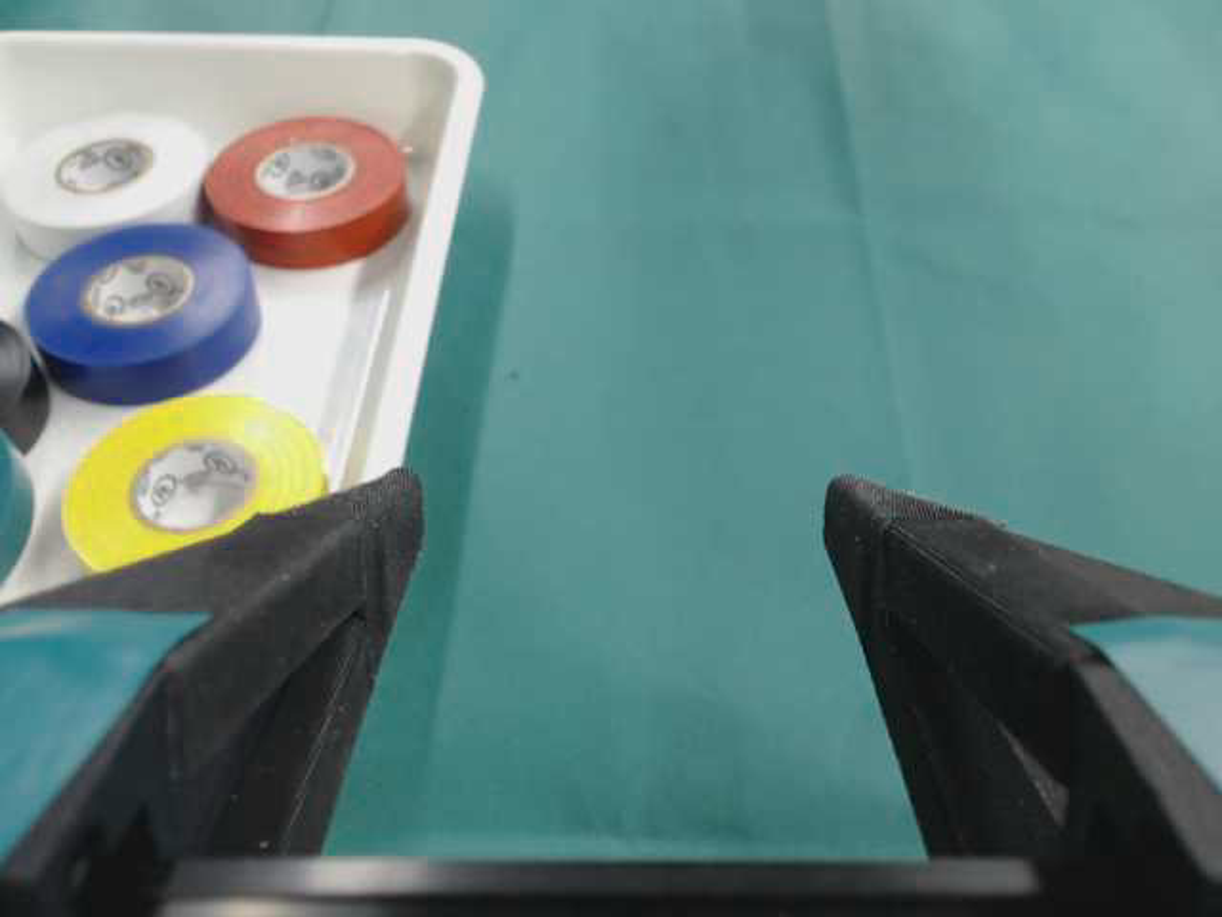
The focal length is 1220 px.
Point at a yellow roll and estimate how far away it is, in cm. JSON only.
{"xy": [201, 463], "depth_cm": 37.1}
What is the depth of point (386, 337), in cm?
42.5
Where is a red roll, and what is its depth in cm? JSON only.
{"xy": [308, 190], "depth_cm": 45.9}
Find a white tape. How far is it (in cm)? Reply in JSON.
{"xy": [96, 176], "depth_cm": 47.4}
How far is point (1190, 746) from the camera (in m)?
0.09
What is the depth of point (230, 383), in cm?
41.5
